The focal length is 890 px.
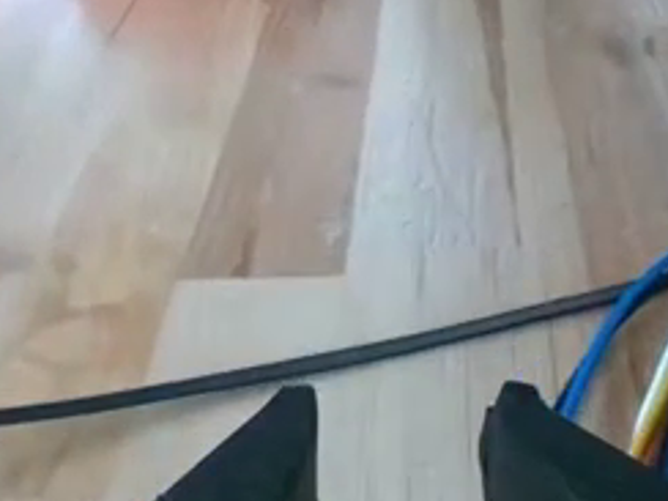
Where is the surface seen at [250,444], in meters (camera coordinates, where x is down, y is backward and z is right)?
(0.019, -0.086, -0.008)

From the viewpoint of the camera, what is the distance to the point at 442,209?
9.54 inches

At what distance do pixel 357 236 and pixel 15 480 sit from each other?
0.105 meters

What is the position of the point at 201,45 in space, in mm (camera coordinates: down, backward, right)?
(-78, -338, -51)

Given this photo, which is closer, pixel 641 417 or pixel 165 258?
pixel 641 417

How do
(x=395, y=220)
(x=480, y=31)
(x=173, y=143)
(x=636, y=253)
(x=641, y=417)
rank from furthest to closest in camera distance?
(x=480, y=31), (x=173, y=143), (x=395, y=220), (x=636, y=253), (x=641, y=417)

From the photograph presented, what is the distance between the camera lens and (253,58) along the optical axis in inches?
12.70

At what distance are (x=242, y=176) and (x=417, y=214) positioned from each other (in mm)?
57

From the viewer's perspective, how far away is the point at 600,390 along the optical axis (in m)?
0.189

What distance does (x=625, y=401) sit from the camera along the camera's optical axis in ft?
0.609

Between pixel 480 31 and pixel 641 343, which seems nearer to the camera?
pixel 641 343

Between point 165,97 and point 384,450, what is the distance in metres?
0.172

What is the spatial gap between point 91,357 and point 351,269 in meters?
0.069

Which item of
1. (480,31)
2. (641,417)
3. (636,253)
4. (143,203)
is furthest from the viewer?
(480,31)

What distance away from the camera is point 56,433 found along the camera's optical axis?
19.9 centimetres

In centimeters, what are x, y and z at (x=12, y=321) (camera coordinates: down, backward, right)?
(1.9, -23.0, -8.5)

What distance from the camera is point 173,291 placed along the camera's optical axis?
23.1 centimetres

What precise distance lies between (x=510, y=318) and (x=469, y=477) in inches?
1.76

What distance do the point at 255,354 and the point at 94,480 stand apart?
47mm

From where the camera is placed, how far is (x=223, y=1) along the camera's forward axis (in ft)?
1.201

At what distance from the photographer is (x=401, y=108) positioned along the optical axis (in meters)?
0.285

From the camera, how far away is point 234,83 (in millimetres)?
312

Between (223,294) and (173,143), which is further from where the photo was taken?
(173,143)
